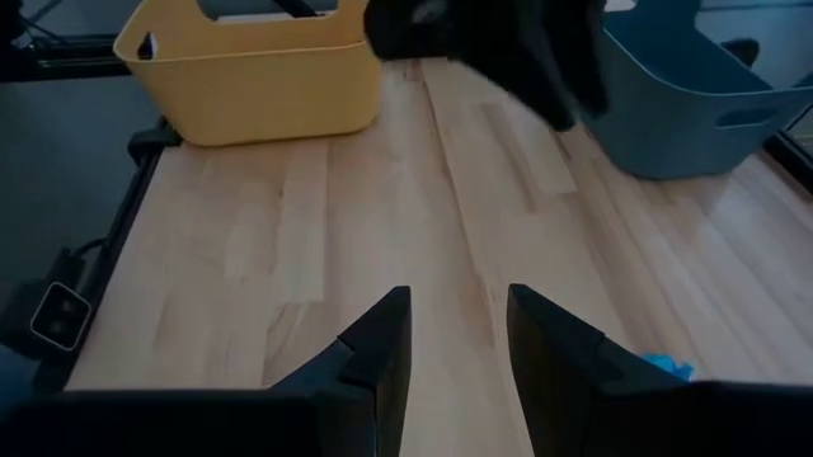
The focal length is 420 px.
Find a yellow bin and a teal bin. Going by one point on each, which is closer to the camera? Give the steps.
Yellow bin: at (272, 80), depth ≈ 42.5 cm
Teal bin: at (695, 114), depth ≈ 37.8 cm
Depths: 37.8 < 42.5
Closer: teal bin
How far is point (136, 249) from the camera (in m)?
0.40
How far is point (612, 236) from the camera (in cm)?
40.8
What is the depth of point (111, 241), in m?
0.40
